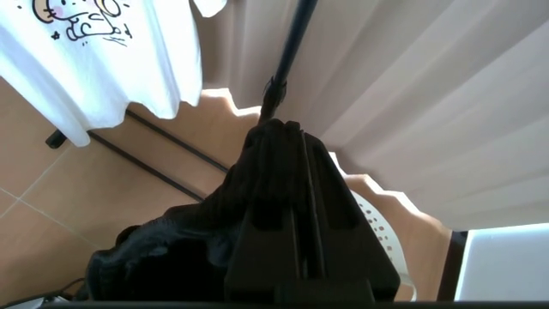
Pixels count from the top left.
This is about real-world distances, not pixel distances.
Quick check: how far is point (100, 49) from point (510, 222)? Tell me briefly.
About 143.8 cm.
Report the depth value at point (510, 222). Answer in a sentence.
Point (510, 222) sits about 103.7 cm away.
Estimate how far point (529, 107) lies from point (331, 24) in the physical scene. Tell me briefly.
approx 52.0 cm
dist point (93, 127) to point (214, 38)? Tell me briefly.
Close to 48.5 cm.
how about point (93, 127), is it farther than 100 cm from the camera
nope
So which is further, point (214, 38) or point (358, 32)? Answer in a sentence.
Point (214, 38) is deeper.
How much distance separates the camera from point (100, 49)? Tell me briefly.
Depth: 64.1 cm.
